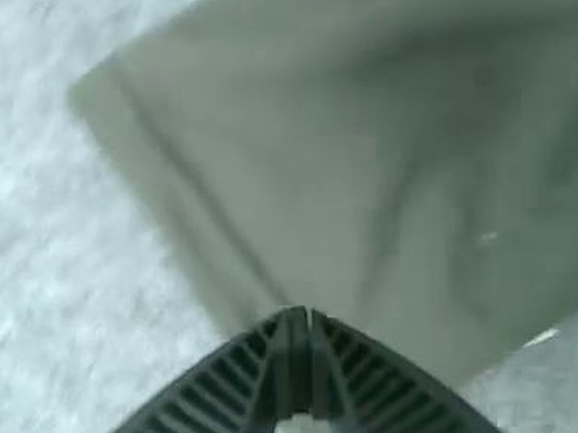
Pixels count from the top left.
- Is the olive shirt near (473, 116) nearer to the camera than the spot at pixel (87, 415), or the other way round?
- The olive shirt near (473, 116)
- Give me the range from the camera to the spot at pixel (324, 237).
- 22.6 centimeters
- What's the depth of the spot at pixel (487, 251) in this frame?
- 21.2 centimeters
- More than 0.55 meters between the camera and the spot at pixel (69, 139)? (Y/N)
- N
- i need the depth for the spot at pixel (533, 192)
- 20.9 centimeters
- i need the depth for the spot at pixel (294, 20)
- 22.8 centimeters
